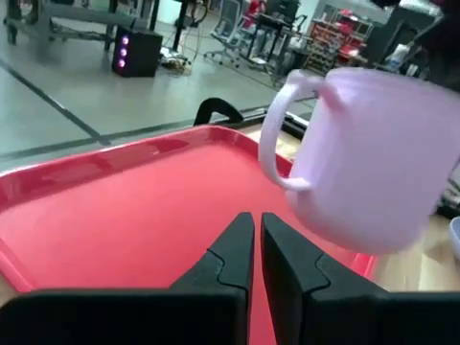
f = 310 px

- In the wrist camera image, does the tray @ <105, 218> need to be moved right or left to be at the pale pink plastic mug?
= right
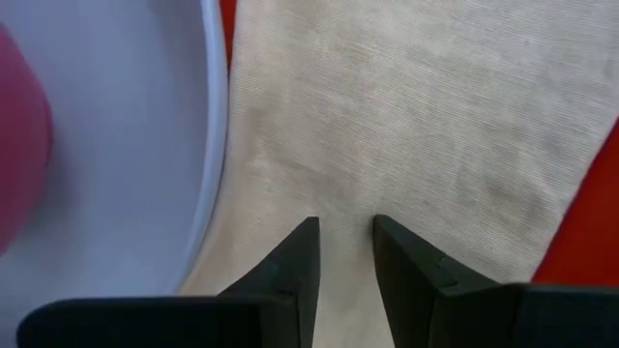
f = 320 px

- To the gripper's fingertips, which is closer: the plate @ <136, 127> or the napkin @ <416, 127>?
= napkin
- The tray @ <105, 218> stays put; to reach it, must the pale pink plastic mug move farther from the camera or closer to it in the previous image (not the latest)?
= farther
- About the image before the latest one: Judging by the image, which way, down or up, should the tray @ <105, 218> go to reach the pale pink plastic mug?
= up
